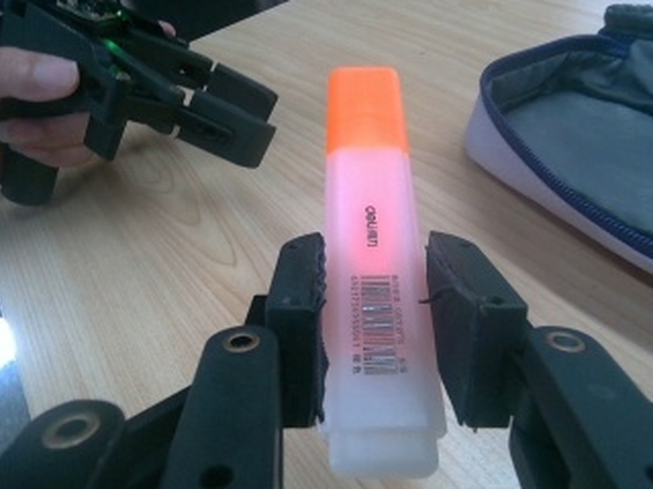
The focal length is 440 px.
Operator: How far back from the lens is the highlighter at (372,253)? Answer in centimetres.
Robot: 10.2 centimetres.
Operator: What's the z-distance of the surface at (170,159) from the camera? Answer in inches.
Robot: 11.0 inches.
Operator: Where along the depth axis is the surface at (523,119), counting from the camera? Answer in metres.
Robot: 0.237 metres.
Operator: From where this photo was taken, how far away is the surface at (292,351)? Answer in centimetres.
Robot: 7.7 centimetres.
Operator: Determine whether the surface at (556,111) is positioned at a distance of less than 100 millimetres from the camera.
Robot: No.
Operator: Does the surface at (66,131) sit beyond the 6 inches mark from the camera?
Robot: Yes.
